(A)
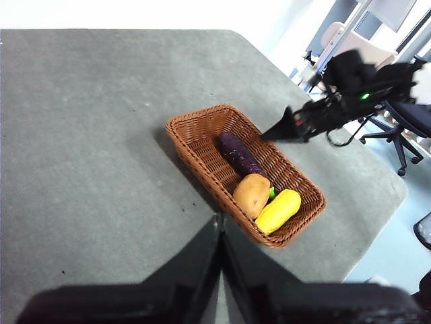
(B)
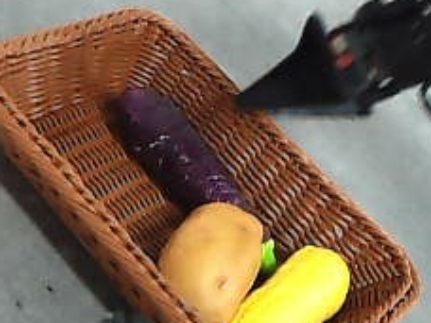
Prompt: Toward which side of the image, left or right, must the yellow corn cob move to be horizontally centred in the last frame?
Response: left

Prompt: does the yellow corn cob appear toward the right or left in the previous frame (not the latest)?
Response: right

